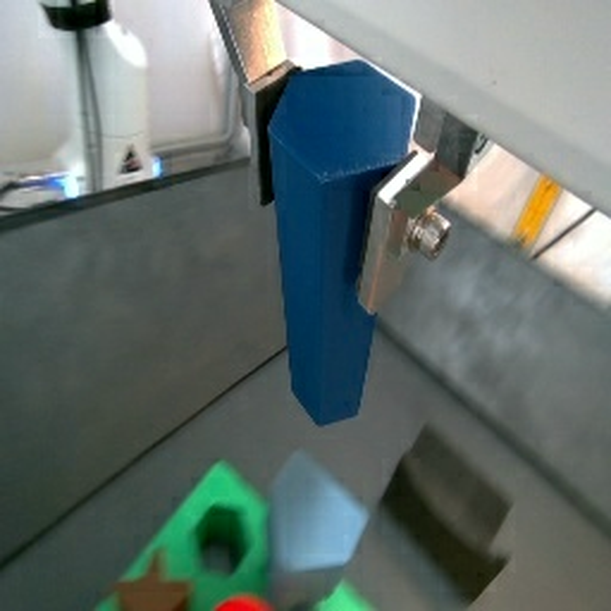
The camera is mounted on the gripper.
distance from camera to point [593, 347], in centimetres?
Its depth is about 54 centimetres.
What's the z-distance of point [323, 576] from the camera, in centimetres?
Roughly 24 centimetres from the viewpoint.
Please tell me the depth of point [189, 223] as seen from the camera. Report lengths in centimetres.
It's roughly 47 centimetres from the lens.
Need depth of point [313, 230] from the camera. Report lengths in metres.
0.13 metres.
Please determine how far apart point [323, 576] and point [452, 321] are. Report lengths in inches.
roughly 18 inches
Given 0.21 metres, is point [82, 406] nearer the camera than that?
No.
